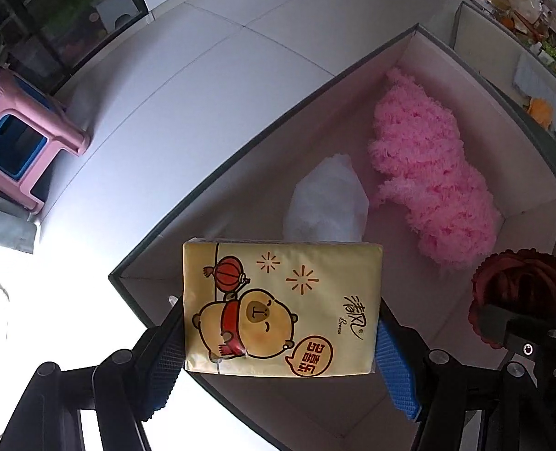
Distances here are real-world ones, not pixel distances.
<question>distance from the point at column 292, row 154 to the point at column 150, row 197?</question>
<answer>70.5 cm.</answer>
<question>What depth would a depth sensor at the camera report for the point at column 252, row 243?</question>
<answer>9.2 cm.</answer>
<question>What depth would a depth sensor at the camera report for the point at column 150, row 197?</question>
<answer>78.3 cm.</answer>
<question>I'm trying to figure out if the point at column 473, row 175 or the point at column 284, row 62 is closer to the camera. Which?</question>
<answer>The point at column 473, row 175.</answer>
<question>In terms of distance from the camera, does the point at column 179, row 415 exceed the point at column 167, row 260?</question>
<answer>Yes.</answer>
